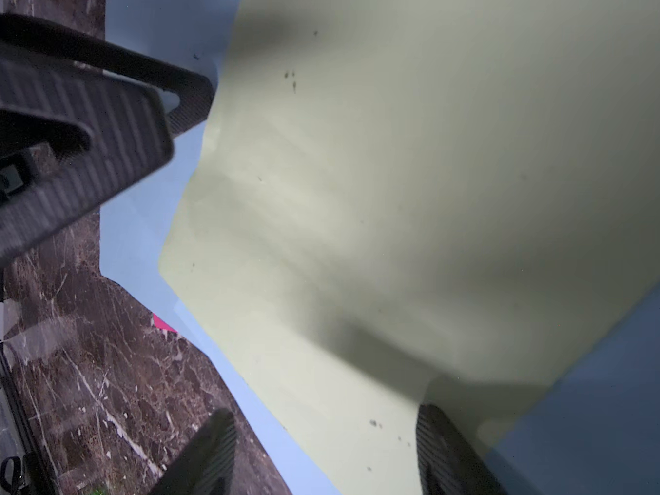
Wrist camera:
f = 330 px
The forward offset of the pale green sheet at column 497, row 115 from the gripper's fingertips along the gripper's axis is 0.015 meters.
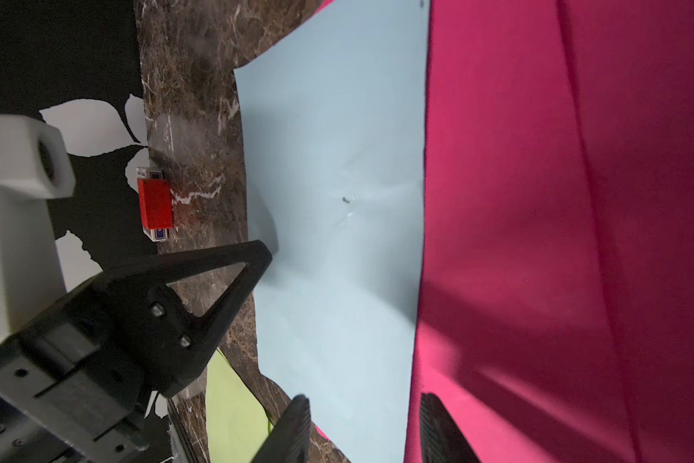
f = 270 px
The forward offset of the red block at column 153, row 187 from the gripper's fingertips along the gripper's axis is 0.267 meters.
